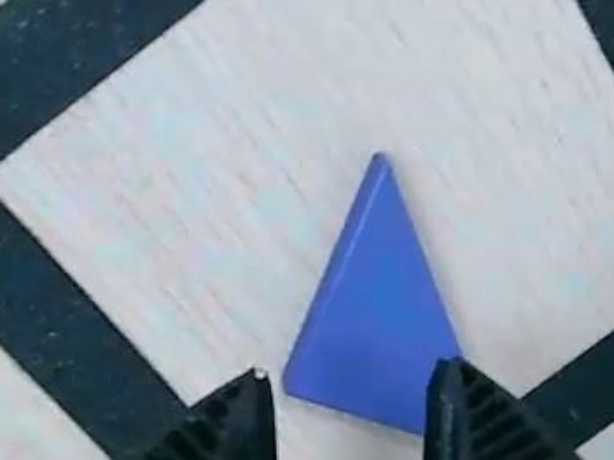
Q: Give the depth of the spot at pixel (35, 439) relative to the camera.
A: 15.2 cm.
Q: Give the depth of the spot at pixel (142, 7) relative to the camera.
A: 13.8 cm.
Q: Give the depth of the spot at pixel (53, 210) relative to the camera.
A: 14.3 cm.
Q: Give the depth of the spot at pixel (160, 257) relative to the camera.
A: 14.7 cm.
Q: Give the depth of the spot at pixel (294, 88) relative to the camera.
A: 14.4 cm.
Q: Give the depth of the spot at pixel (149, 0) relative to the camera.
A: 13.8 cm.
